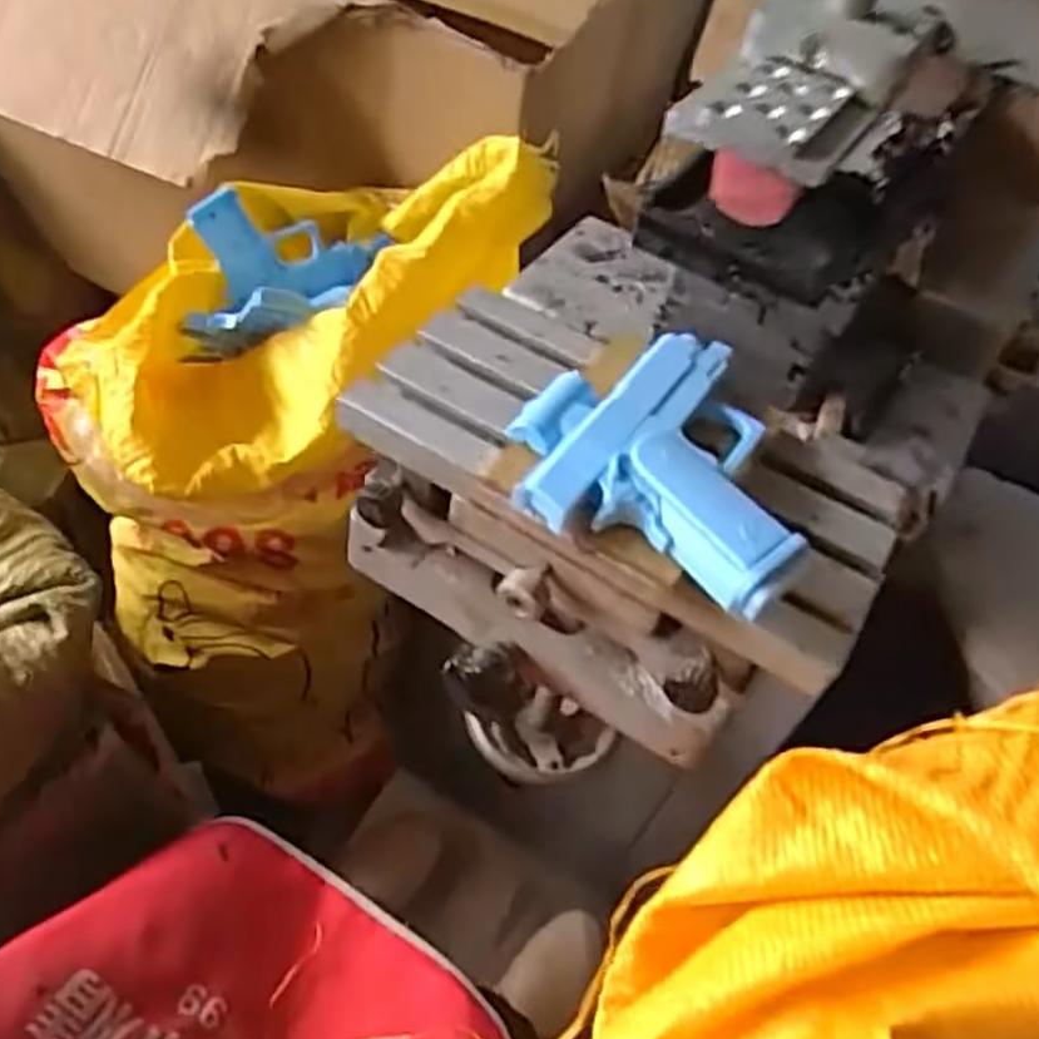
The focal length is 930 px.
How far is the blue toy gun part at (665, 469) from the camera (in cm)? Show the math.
Edge pixels: (642, 353), (751, 620)
Actual size ≈ 12.5 cm
Size in pixels = √((751 − 642)² + (620 − 353)²) = 288 px
Distance from the camera = focal length × actual size ÷ size in pixels = 930 × 12.5 ÷ 288 = 40.4 cm
